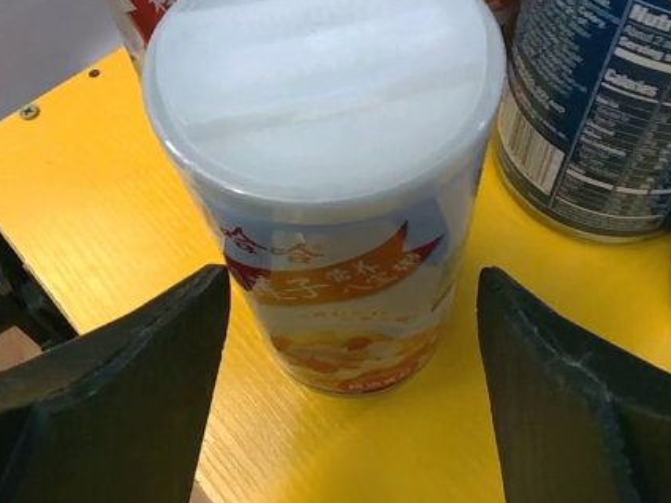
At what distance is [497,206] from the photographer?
0.230m

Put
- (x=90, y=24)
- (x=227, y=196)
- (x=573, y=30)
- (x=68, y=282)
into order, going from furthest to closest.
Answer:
(x=90, y=24) > (x=68, y=282) > (x=573, y=30) > (x=227, y=196)

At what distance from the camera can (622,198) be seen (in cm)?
19.0

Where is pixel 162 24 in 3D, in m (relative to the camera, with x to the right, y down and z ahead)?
(-0.033, -0.044, 0.117)

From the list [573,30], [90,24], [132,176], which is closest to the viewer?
[573,30]

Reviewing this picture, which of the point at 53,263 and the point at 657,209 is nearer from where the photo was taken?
the point at 657,209

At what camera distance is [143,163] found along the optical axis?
0.252 meters

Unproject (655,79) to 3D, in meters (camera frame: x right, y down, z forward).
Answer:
(0.080, -0.043, 0.145)

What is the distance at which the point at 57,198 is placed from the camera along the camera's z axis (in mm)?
247

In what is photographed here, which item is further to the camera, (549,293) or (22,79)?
(22,79)

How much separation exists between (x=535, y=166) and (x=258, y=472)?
0.433ft

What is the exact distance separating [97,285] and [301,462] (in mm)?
97

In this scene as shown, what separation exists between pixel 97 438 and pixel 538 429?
6.3cm

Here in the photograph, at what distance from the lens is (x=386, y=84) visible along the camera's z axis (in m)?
0.106

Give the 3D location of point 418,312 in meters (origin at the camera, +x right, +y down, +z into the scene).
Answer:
(0.020, 0.015, 0.150)

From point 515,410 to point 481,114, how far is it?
5.3 centimetres

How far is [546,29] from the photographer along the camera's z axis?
0.161 metres

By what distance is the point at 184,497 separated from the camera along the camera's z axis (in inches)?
4.87

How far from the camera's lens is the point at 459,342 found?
0.682 ft

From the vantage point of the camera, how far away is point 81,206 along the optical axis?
0.802ft

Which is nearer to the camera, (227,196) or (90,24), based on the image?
(227,196)

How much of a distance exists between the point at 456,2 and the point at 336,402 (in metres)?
0.133

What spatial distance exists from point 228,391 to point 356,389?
0.044 meters
